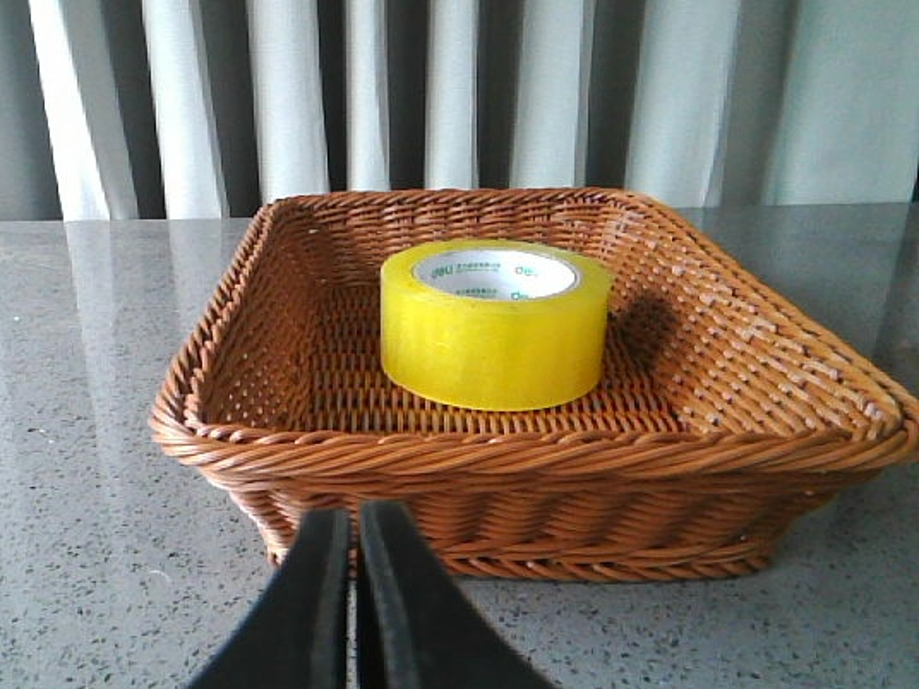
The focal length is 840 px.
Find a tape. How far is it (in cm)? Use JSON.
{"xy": [494, 324], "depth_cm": 36.9}
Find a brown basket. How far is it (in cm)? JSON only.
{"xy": [731, 417], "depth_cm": 34.2}
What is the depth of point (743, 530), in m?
0.281
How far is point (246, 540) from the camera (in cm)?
32.0
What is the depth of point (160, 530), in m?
0.327
